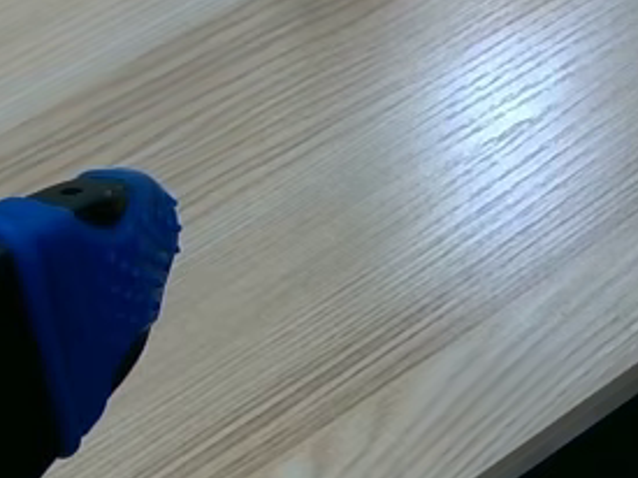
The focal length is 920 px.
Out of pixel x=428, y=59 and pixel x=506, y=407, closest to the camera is pixel x=506, y=407.
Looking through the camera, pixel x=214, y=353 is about 29.2 cm away.
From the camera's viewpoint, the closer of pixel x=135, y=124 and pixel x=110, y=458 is pixel x=110, y=458.
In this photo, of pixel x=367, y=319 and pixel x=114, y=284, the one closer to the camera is pixel x=114, y=284.
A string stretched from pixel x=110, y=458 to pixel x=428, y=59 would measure 16.9 cm.
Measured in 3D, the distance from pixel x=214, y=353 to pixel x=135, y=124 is 9.8 cm.
